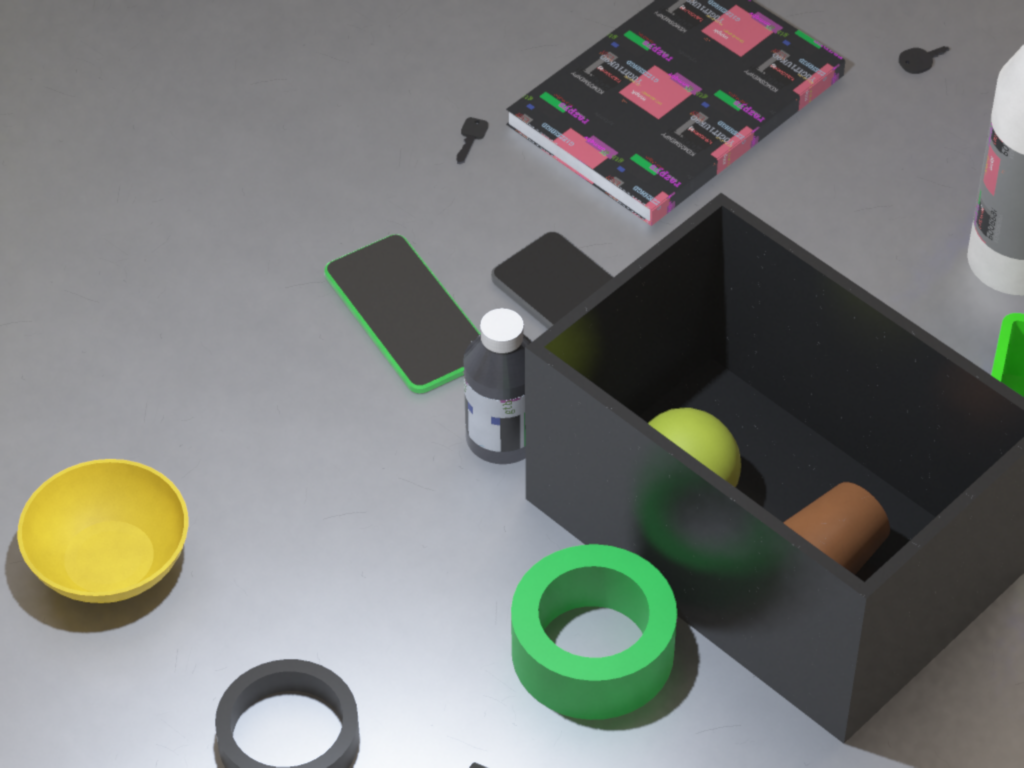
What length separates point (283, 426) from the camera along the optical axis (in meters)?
2.147

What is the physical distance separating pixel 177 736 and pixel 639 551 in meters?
0.342

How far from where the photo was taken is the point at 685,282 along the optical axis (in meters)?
2.081

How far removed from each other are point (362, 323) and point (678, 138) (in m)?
0.306

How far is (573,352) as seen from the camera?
6.596ft

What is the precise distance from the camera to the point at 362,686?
2.001 m

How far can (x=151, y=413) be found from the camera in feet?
7.072

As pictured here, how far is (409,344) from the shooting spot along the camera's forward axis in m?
2.186

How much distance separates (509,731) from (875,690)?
0.817 feet

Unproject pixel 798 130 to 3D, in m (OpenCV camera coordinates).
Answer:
(0.230, -0.204, 2.339)

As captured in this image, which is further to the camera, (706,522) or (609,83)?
(609,83)

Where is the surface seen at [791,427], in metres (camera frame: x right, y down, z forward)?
(0.206, 0.032, 2.141)

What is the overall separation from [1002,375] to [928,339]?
214 millimetres

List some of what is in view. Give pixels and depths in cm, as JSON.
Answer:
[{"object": "key", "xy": [471, 135], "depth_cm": 233.3}]

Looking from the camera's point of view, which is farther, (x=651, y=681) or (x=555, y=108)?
(x=555, y=108)

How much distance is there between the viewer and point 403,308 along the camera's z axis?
220.9cm

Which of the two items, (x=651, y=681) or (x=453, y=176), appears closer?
(x=651, y=681)

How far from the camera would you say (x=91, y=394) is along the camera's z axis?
216.7cm
